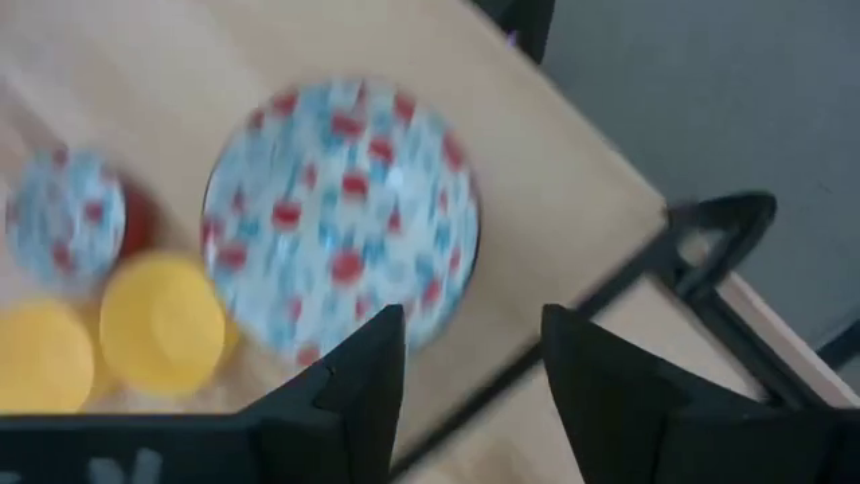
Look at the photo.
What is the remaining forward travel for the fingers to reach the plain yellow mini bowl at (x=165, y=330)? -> 26.0 centimeters
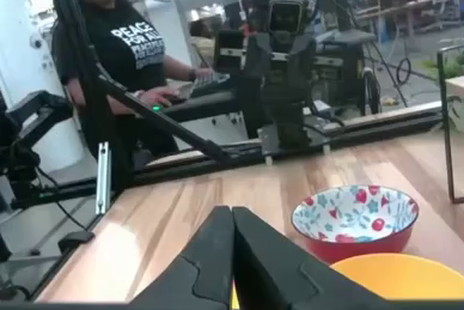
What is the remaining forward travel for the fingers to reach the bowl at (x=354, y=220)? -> 28.7 centimeters
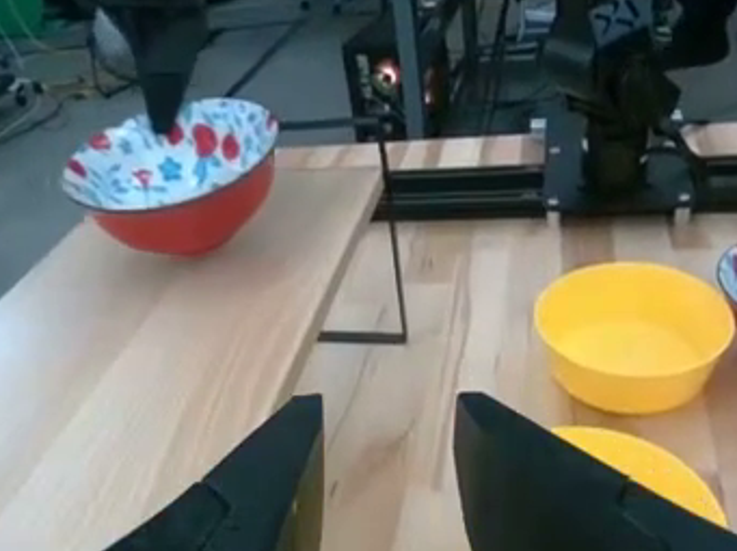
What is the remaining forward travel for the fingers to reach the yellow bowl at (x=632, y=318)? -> 36.8 centimeters
